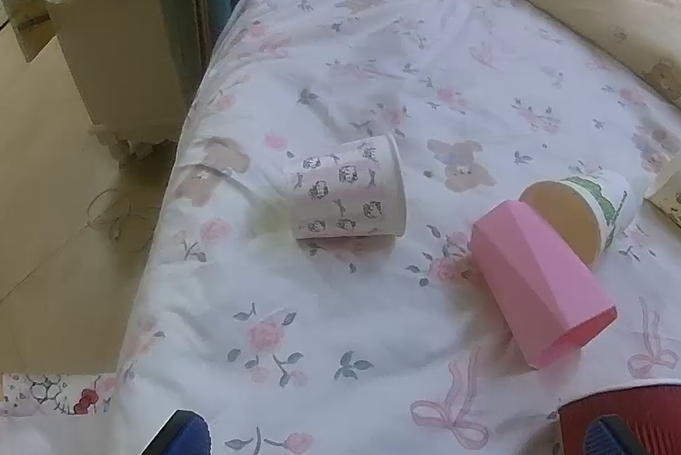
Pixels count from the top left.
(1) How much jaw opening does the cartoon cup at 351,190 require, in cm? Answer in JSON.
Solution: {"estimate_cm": 6.9}
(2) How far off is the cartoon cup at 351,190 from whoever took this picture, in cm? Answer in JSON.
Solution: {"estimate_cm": 25.8}
